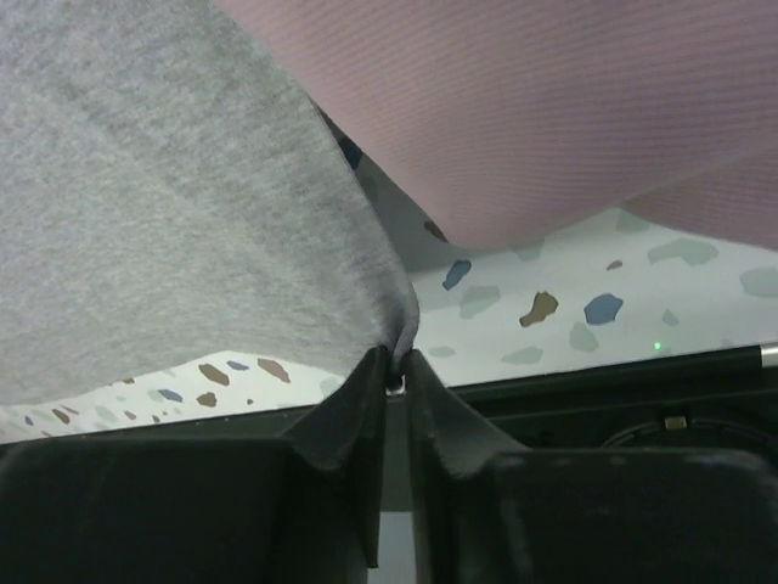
Query: Of left or right, which half of the picture lacks the part of the grey cloth seen at (187, 215)?
Result: Right.
Query: Which side of the photo is the pink cloth seen at (523, 116) on, right or left?
Result: Right.
